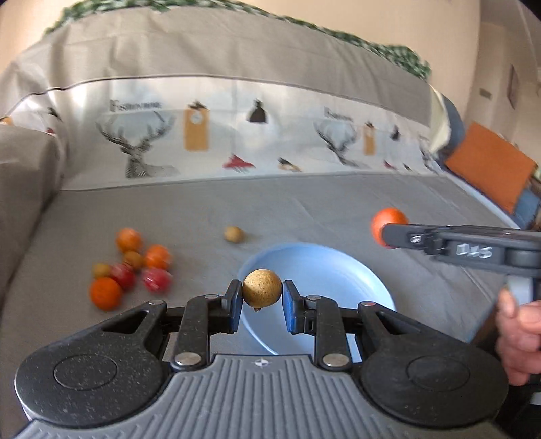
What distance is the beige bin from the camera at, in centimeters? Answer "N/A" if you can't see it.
N/A
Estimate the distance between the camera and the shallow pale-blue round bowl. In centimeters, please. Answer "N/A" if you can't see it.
35.5 cm.
